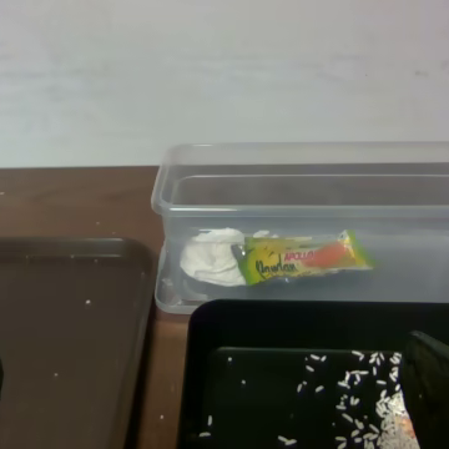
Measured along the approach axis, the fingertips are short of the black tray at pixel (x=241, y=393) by 5.2 inches.
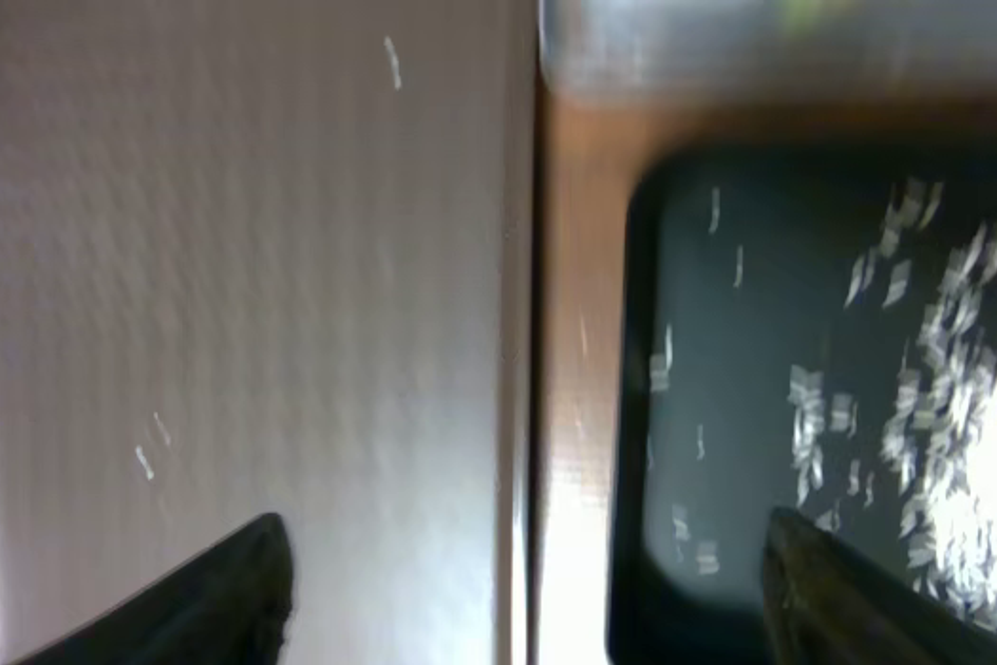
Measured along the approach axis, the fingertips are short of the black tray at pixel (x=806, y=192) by 5.6 inches.
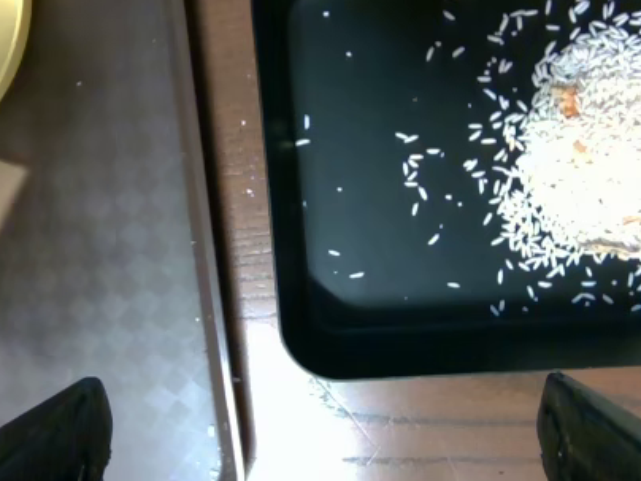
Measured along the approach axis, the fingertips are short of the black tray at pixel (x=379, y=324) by 5.8 inches.
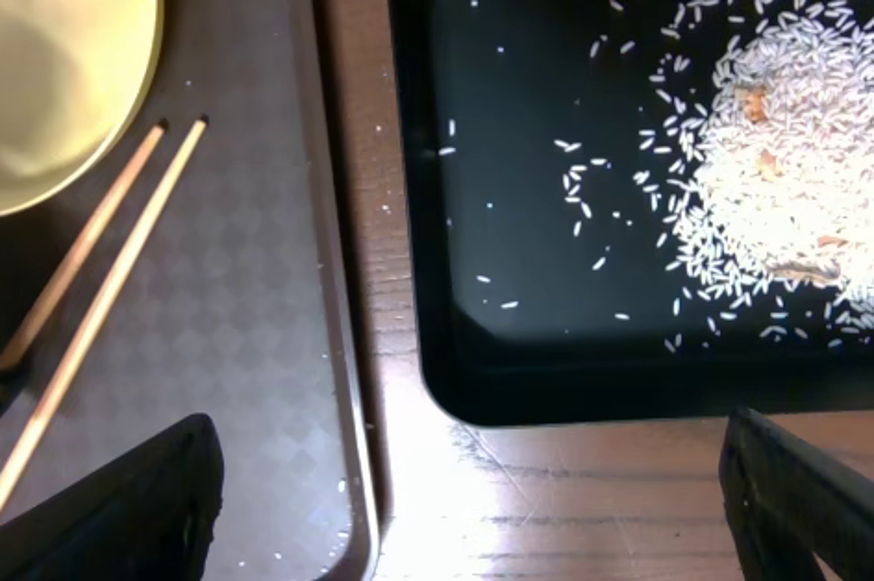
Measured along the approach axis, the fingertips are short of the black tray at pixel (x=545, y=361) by 5.7 inches.
